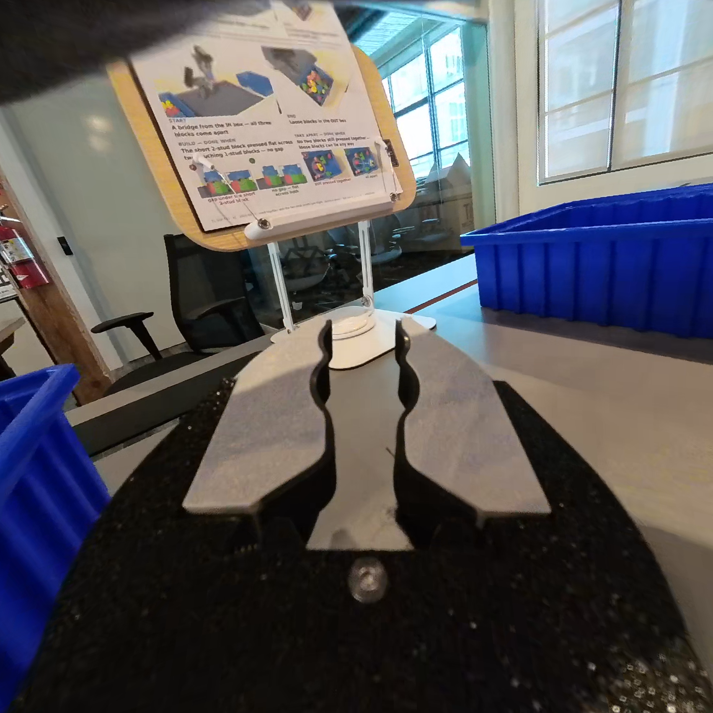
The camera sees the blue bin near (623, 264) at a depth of 12.1 inches.
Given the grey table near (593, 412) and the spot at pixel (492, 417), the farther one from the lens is the grey table near (593, 412).
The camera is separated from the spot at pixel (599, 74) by 121.4 inches.
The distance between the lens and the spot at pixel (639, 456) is 7.6 inches.
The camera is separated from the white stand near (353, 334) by 18.1 inches.
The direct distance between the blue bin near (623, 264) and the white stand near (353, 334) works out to 11.9 inches.
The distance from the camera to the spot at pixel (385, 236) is 143.5 inches.
